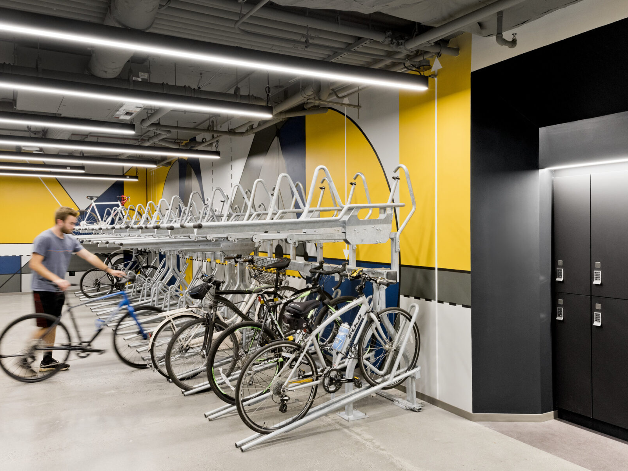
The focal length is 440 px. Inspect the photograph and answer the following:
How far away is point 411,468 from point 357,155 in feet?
11.3

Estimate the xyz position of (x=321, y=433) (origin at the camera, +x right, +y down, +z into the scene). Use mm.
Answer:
(57, 1539, 3438)

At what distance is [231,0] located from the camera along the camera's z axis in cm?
333

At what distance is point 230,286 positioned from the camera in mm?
5587

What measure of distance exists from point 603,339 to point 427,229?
5.48 ft

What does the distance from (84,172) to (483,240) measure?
31.8 ft

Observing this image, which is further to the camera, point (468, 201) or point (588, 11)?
point (468, 201)

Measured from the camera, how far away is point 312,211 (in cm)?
552

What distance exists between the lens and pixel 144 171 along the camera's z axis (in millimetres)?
13544

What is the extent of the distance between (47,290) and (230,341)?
209cm

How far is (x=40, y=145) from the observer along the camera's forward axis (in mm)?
6609

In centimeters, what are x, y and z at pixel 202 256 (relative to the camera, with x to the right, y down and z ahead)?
(-172, 32, 672)

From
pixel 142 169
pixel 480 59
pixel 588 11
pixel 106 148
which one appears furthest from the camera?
pixel 142 169

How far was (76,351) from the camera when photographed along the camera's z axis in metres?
4.37

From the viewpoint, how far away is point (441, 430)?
3.56 meters

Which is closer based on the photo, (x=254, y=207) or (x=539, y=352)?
(x=539, y=352)

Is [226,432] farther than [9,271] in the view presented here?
No

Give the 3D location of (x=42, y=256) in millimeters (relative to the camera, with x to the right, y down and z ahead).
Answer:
(-2744, 210, 4361)

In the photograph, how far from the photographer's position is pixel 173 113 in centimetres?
755

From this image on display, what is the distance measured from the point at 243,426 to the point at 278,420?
29 centimetres

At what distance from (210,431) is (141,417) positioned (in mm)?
683

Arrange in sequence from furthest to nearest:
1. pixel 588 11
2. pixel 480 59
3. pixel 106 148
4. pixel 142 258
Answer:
pixel 142 258
pixel 106 148
pixel 480 59
pixel 588 11

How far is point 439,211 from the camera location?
13.6ft
